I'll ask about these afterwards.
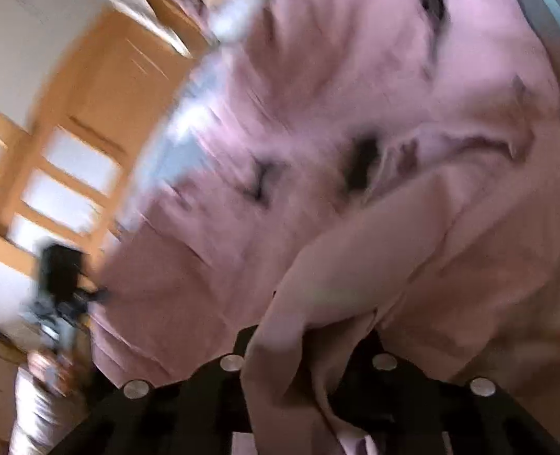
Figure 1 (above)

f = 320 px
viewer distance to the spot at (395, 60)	284 millimetres
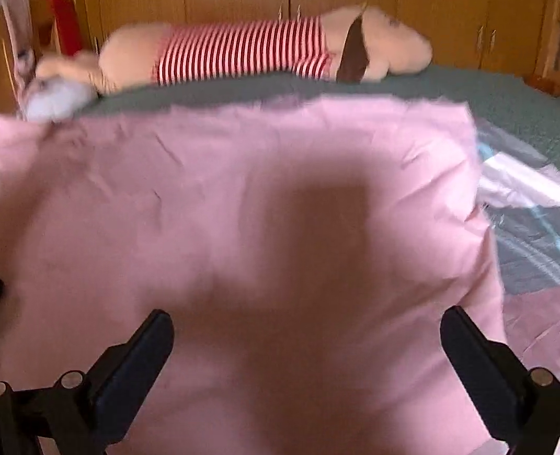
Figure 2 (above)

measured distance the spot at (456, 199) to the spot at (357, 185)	78 millimetres
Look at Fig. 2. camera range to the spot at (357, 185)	226 millimetres
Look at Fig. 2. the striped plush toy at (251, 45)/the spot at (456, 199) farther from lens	the striped plush toy at (251, 45)
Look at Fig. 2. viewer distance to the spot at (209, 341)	177 millimetres
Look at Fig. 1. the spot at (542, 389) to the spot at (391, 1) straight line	374 millimetres
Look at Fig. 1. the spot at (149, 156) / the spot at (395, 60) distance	897 millimetres
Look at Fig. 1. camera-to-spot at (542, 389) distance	113 millimetres
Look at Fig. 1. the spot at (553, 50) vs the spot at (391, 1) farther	the spot at (391, 1)
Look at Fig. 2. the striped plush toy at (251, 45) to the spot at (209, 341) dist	923 millimetres
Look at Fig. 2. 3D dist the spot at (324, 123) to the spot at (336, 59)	686 millimetres
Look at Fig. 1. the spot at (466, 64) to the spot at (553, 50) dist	103 millimetres
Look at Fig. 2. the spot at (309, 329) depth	180 millimetres
